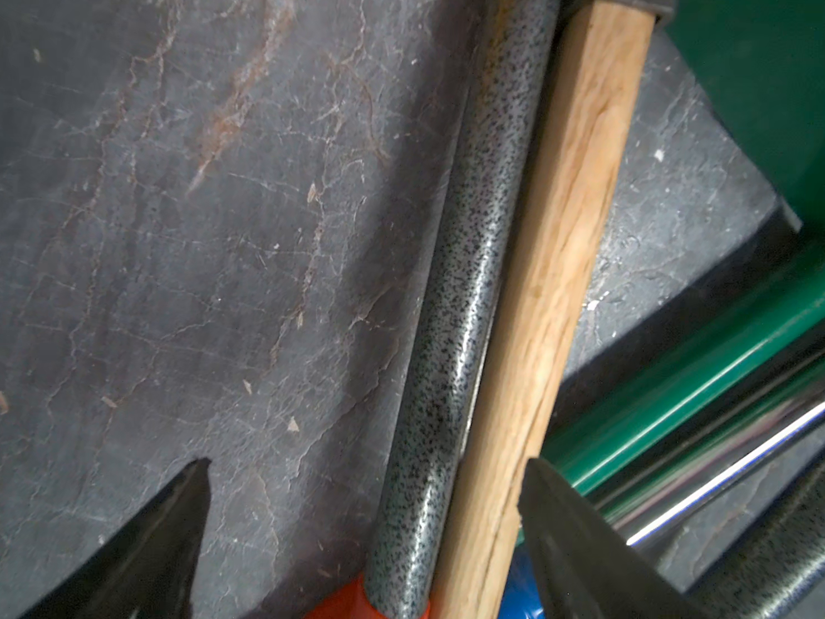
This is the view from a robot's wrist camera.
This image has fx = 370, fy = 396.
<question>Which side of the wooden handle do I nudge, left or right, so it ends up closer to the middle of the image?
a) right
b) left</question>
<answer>a) right</answer>
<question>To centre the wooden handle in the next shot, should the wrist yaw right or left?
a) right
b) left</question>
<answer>a) right</answer>
